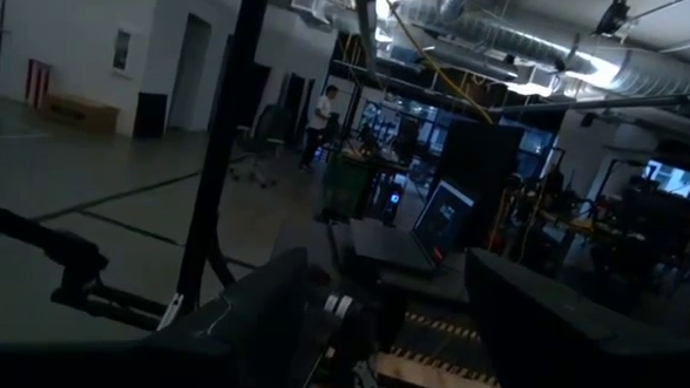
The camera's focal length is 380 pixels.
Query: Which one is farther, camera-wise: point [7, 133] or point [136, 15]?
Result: point [136, 15]
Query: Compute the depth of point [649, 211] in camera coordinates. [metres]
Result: ~3.89 metres
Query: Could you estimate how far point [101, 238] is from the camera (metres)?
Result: ~2.68 metres
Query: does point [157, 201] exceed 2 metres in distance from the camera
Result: yes
